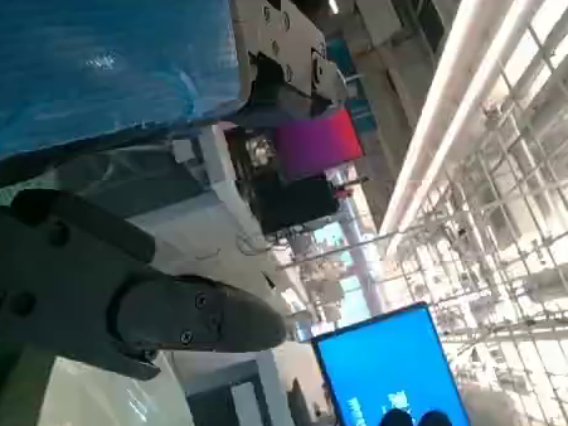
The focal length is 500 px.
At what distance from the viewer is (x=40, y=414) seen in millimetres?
251

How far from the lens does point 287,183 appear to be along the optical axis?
85.03 inches

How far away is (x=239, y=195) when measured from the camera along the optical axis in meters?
1.798

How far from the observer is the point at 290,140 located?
210.9 cm

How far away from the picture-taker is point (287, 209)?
7.184 feet

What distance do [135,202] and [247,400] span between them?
3.077 ft

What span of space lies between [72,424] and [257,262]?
85.89 inches

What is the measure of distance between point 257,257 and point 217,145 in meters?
0.976

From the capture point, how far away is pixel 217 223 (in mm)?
2007

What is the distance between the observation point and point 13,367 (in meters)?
0.296

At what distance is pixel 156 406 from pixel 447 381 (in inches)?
46.23

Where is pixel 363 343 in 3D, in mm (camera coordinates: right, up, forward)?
(234, -389, 1479)

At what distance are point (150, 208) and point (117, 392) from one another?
1520 mm

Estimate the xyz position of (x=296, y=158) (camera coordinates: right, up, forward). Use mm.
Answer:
(50, 231, 2105)

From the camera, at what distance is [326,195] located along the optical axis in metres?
2.182

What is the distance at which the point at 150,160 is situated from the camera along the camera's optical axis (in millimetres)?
1891

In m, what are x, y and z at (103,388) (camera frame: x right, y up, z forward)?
(-0.155, -0.152, 0.413)
